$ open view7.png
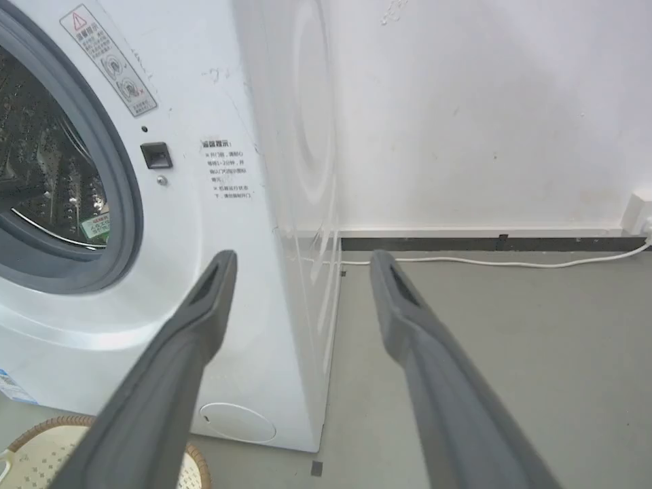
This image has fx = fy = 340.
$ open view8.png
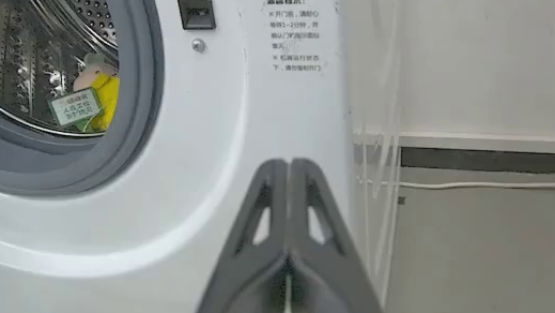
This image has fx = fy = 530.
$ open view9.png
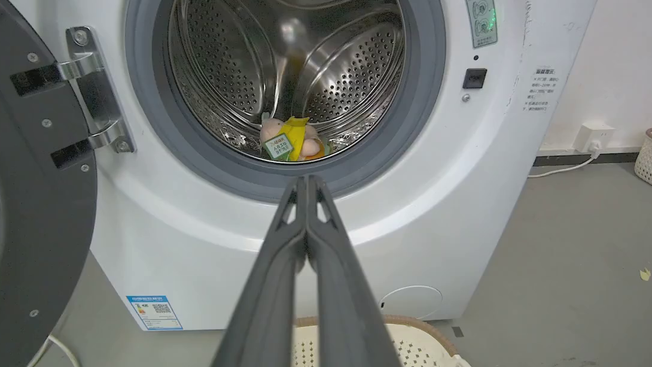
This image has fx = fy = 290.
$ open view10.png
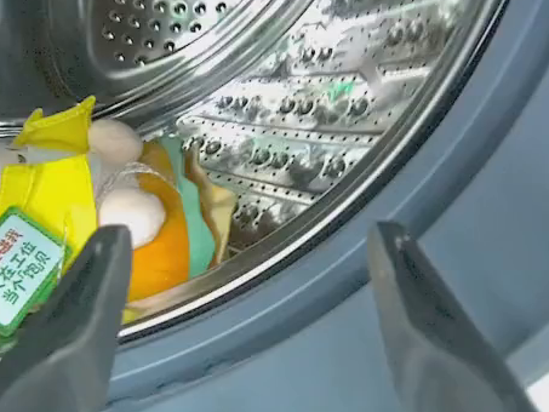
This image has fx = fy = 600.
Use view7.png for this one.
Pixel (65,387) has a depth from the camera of 20 inches.
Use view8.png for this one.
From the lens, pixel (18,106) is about 23 inches away.
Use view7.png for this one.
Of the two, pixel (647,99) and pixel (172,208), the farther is pixel (647,99).
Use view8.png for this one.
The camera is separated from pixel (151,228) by 18 inches.
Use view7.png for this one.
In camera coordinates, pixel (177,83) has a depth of 8 inches.
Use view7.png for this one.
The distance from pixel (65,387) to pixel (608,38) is 43 inches.
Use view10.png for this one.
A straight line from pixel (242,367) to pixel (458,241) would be 3 inches long.
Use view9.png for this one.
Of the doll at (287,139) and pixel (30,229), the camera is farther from the doll at (287,139).
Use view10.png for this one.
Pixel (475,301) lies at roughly 7 inches from the camera.
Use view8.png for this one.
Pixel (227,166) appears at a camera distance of 15 inches.
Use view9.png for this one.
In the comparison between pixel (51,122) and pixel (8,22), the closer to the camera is pixel (8,22).
